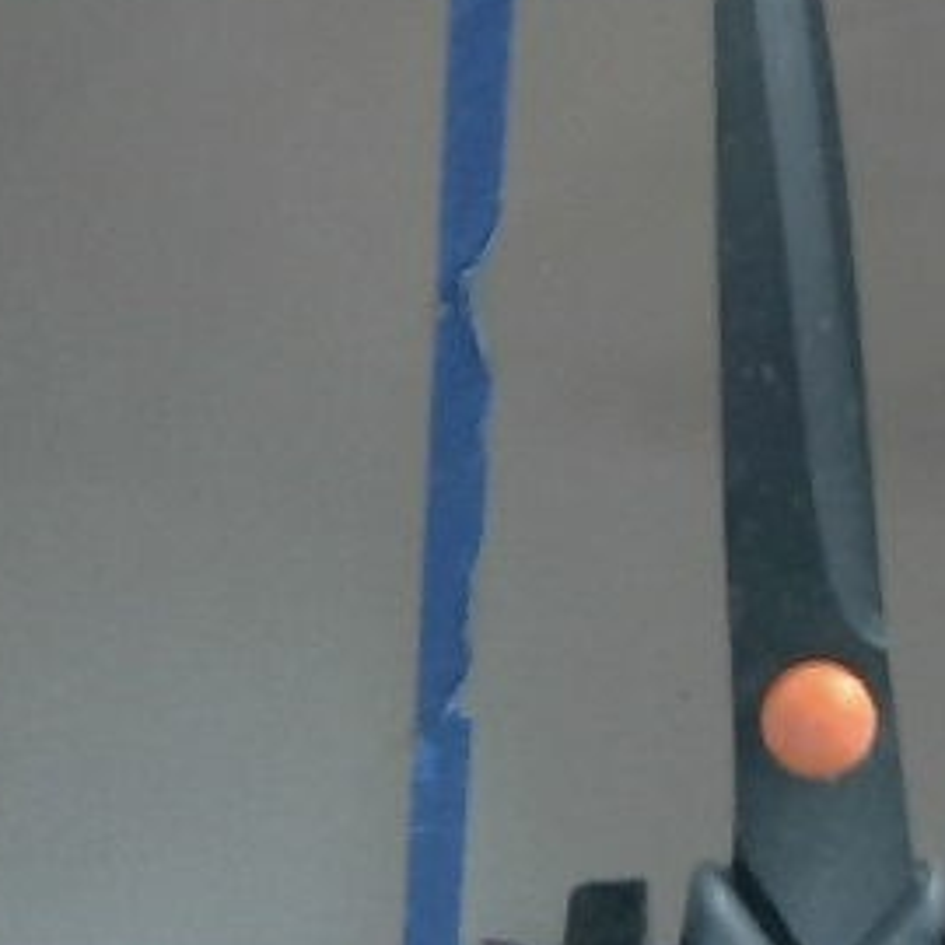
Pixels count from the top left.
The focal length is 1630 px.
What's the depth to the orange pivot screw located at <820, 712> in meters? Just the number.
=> 0.143
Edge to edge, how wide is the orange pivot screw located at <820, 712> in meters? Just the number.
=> 0.010
